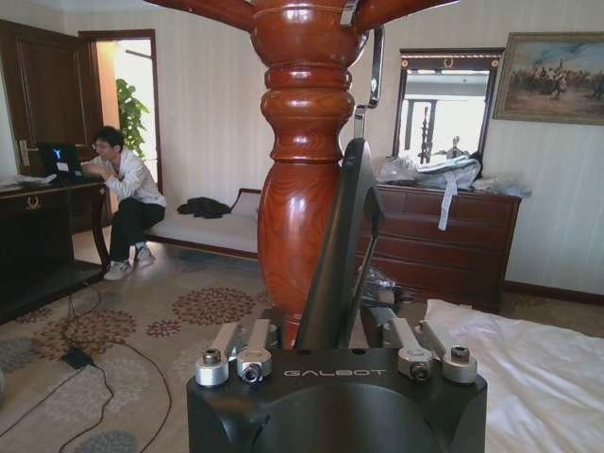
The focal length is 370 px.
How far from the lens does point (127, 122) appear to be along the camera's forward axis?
424.0 cm

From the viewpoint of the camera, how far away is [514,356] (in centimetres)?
116.0

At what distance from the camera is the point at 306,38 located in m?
0.256

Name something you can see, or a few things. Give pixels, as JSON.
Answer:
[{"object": "black clothes hanger", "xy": [340, 256]}]

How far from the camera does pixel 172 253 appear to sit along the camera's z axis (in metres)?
3.649

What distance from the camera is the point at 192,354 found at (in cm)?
210.7

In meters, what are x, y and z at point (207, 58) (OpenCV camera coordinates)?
(-0.918, -1.647, 3.506)

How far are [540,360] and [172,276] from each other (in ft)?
8.829

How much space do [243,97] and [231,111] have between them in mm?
179

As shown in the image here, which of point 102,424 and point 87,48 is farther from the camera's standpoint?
point 87,48

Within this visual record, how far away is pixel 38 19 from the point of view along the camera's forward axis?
361.6 cm

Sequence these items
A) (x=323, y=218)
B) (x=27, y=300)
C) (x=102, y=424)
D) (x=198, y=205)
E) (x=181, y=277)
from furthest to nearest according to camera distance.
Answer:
(x=198, y=205)
(x=181, y=277)
(x=27, y=300)
(x=102, y=424)
(x=323, y=218)

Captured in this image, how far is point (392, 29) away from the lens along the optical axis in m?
2.976

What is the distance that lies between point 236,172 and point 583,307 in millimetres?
3230

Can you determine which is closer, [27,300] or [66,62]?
[27,300]

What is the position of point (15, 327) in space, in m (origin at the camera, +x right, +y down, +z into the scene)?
(-1.769, 0.585, 2.259)

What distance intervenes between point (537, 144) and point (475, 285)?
1.197 metres

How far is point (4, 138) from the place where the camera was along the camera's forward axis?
11.312 feet
